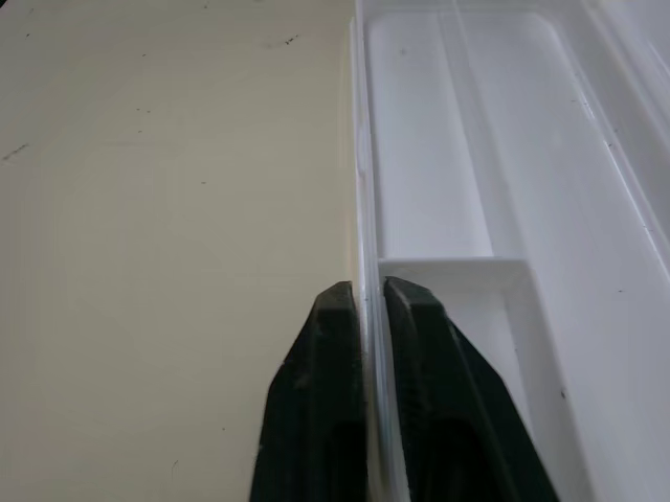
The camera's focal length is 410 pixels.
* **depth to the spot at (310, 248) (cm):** 11.5
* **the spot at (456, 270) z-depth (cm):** 10.3
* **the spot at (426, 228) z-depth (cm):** 11.1
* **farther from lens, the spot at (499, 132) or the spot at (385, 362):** spot at (499, 132)
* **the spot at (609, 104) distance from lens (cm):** 12.4
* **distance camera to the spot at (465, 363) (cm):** 6.6
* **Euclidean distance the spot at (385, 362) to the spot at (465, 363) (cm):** 2.1
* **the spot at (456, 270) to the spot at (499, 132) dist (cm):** 5.0
